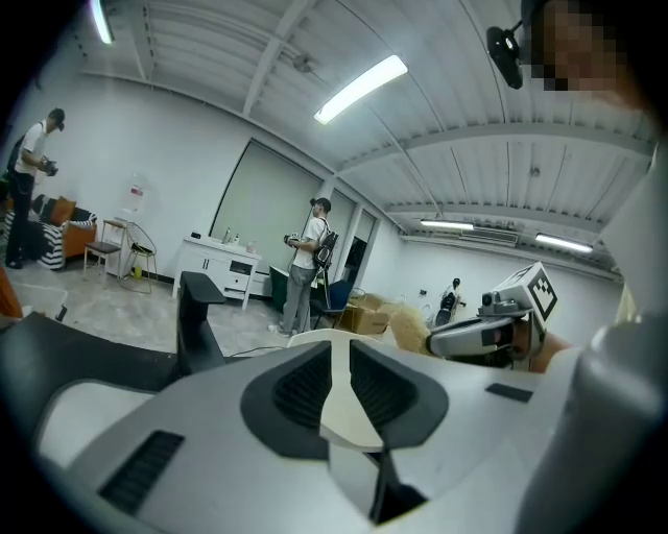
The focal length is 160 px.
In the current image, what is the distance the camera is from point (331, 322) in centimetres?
264.8

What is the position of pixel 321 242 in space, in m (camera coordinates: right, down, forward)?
(-0.160, -0.243, 1.658)

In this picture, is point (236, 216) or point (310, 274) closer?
point (310, 274)

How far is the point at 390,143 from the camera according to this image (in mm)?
1879

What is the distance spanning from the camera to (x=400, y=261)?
4.82 m

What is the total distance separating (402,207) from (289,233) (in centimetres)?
265.9

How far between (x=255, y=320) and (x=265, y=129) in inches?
120.61

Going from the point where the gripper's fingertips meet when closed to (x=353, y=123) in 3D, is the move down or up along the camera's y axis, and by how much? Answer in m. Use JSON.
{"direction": "up", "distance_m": 1.996}

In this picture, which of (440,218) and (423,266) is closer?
(440,218)

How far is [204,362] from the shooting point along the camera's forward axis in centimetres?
12.1

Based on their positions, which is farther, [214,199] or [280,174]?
[280,174]

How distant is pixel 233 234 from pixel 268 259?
29.27 inches

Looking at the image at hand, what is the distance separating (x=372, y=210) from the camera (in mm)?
3815

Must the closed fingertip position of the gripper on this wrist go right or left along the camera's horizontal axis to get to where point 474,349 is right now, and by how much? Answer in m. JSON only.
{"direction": "right", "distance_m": 0.144}

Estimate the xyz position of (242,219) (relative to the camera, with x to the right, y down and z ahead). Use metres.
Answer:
(-1.544, -0.749, 2.296)

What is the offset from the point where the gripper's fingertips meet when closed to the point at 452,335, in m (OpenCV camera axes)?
(0.123, 0.027, 0.037)

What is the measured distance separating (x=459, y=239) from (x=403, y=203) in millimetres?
1726

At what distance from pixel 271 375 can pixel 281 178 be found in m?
3.10

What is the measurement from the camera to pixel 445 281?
374.4 cm

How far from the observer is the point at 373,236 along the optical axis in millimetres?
4108

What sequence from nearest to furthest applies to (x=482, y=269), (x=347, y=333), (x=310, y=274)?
1. (x=347, y=333)
2. (x=310, y=274)
3. (x=482, y=269)

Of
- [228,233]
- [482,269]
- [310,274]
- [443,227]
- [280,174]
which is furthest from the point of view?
[443,227]

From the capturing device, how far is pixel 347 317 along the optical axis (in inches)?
102.60

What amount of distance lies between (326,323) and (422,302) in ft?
9.76

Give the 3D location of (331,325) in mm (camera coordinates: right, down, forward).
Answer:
(-95, 1023, 2533)

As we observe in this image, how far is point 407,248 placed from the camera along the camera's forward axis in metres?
4.72

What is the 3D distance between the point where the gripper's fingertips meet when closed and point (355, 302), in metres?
2.59
